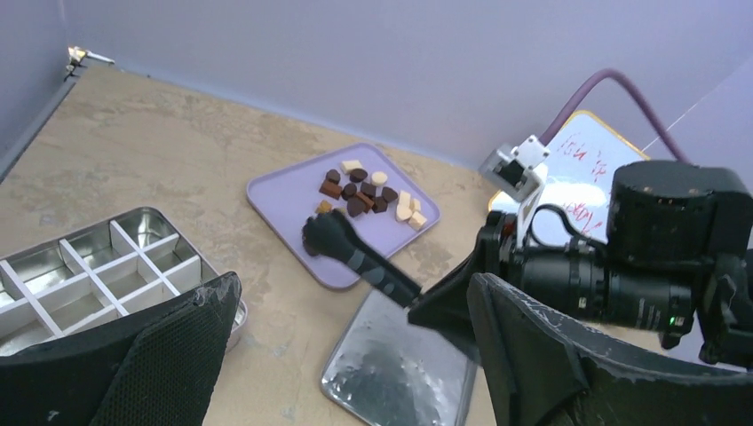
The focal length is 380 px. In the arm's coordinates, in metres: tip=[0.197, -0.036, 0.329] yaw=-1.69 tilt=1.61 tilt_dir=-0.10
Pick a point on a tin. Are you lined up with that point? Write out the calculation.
Tin: pixel (98, 267)
Where the gripper would land, going straight down: below the picture
Gap right in the picture ≈ -0.177 m
Gap up in the picture ≈ 0.137 m
Picture right, in the arm's axes = (cos(yaw), sin(yaw)) = (cos(-1.69), sin(-1.69)) = (-0.119, -0.993)
Picture up, in the arm's axes = (-sin(yaw), cos(yaw)) = (0.993, -0.119)
Move = gap right × picture right + gap up × picture up = -0.177 × (-0.119, -0.993) + 0.137 × (0.993, -0.119) = (0.157, 0.159) m
Target = tip + move = (0.197, -0.036) + (0.157, 0.159) = (0.354, 0.123) m
Distance to move = √(0.157² + 0.159²) = 0.223 m
Lined up (within 0.02 m)? 0.223 ≥ 0.02, so no
